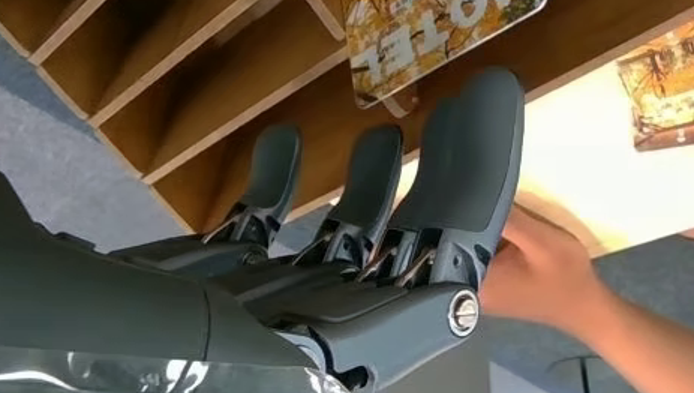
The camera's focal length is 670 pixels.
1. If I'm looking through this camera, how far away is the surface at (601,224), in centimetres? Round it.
Around 46 cm.
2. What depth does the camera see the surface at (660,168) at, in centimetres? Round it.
Maybe 40 cm.
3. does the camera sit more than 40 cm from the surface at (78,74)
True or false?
false
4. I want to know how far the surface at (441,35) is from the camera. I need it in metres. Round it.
It's about 0.16 m away.
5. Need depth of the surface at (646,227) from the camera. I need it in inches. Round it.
18 in, roughly.
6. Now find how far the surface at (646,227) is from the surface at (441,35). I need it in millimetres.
Approximately 361 mm.
